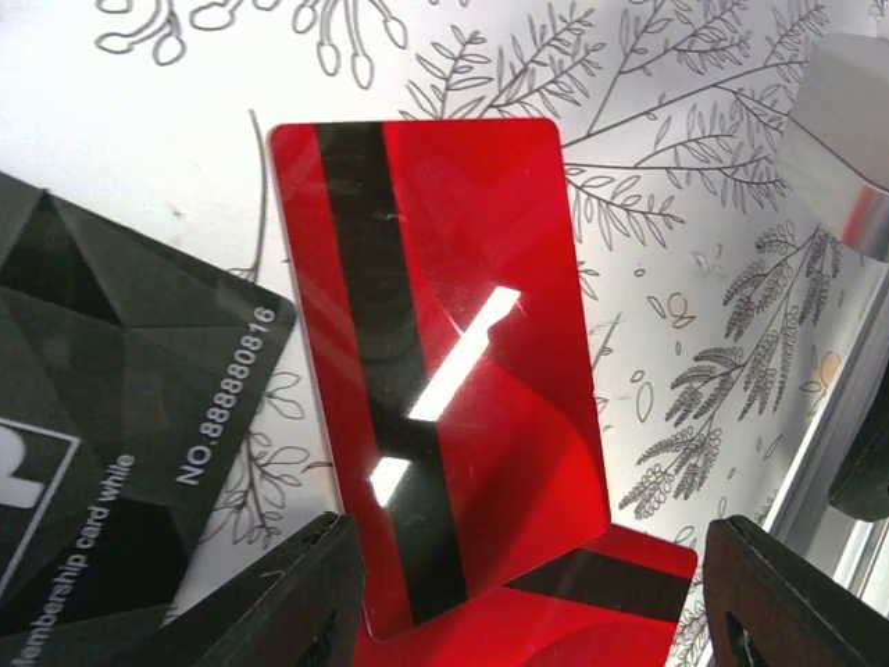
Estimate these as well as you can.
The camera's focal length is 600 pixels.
Does the red card at x=428, y=211 appear on the left or right relative to the tool tip?
Options: left | right
=> left
In order to align with the black Vip card at x=110, y=343, should the arm translate left or right?
Options: right | left
=> left
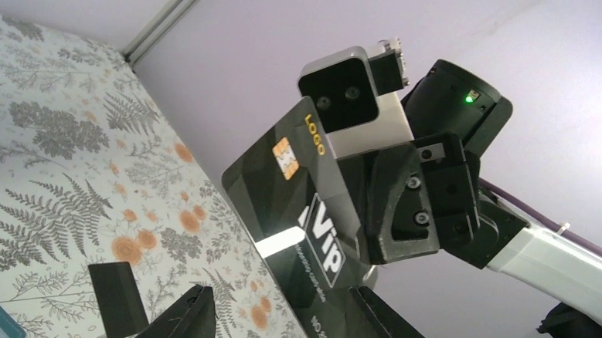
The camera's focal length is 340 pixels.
Does the black card at x=125, y=320 appear on the left or right relative to the tool tip?
Options: right | left
=> left
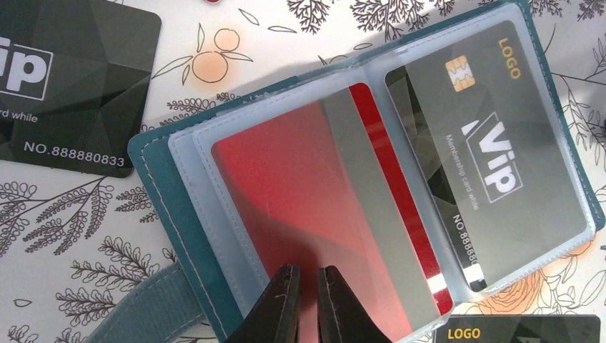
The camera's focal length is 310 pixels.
Does the black Vip card at x=78, y=44 appear on the left or right relative to the tool tip?
Options: right | left
=> left
